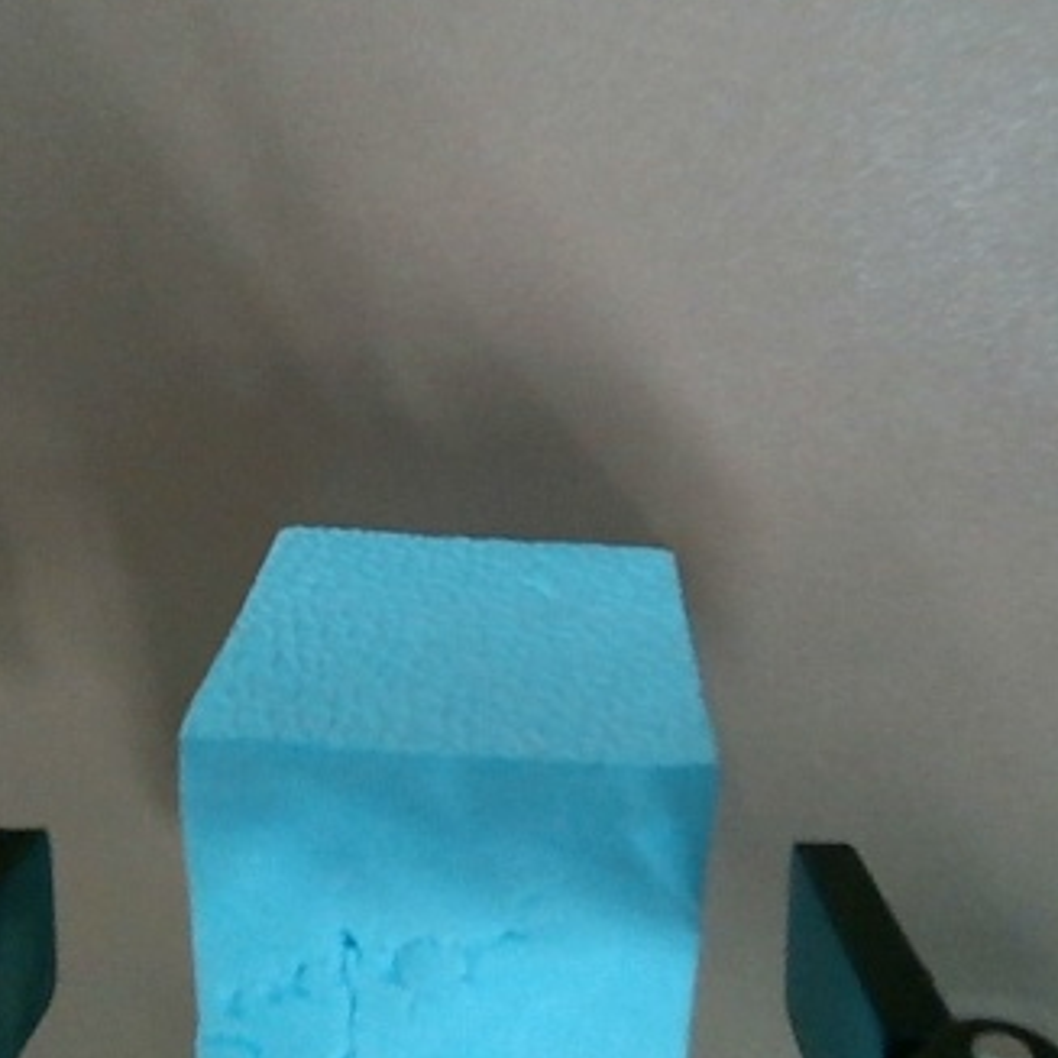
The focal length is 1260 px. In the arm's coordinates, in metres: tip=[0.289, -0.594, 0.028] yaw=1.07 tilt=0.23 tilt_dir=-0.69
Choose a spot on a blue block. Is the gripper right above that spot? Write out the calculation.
Blue block: at (451, 855)
Going straight down, the gripper lands at: (423, 904)
Offset right in the image ≈ 0.007 m
Offset up in the image ≈ 0.028 m
Image right, in the arm's axes = (cos(yaw), sin(yaw)) = (cos(1.07), sin(1.07)) = (0.480, 0.877)
Image up, in the arm's axes = (-sin(yaw), cos(yaw)) = (-0.877, 0.480)
Move = offset right · image right + offset up · image up = 0.007 · (0.480, 0.877) + 0.028 · (-0.877, 0.480) = (-0.021, 0.020) m
Target = tip + move = (0.289, -0.594) + (-0.021, 0.020) = (0.268, -0.574) m
Distance to move = √((-0.021)² + 0.020²) = 0.029 m
Lined up (within 0.02 m)? 0.029 ≥ 0.02, so no
